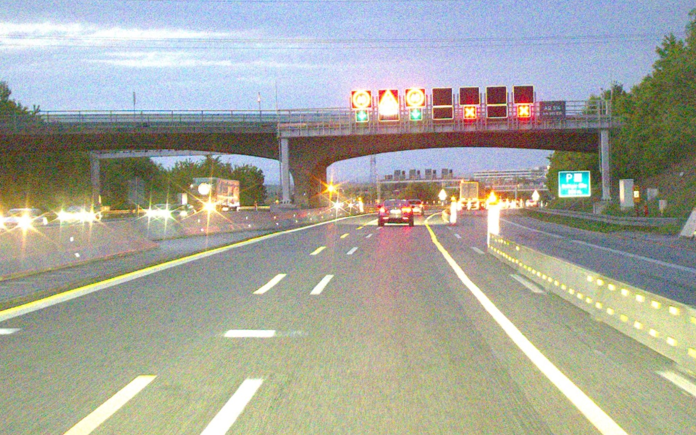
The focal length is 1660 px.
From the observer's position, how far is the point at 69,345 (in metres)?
16.9

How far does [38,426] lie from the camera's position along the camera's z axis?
11077 millimetres

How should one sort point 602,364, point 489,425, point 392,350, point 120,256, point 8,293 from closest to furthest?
point 489,425
point 602,364
point 392,350
point 8,293
point 120,256

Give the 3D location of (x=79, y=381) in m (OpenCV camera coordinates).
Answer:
(-2.20, 1.33, 13.71)

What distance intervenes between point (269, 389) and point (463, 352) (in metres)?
3.46

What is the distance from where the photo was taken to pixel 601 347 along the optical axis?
54.9 ft

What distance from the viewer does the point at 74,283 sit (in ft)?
88.8

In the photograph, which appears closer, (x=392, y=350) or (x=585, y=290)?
(x=392, y=350)

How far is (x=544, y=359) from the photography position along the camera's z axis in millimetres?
15562

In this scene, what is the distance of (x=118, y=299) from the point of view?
24262mm

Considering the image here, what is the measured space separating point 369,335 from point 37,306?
244 inches

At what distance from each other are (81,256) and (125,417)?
22.5 meters

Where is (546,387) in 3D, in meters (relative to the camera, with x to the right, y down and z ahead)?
(1.60, 1.37, 13.39)

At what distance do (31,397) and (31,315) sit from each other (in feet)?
27.7

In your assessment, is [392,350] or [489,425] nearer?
[489,425]

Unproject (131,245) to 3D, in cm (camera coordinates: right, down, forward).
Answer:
(-512, 67, 3956)

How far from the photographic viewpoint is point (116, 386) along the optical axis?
43.8 ft

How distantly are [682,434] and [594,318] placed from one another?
33.6 ft

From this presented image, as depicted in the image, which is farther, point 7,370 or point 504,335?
point 504,335

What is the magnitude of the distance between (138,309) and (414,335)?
214 inches

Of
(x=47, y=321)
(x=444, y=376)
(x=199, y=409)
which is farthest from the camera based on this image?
(x=47, y=321)

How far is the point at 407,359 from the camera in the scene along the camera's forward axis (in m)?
15.6

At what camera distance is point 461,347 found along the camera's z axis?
1686 cm
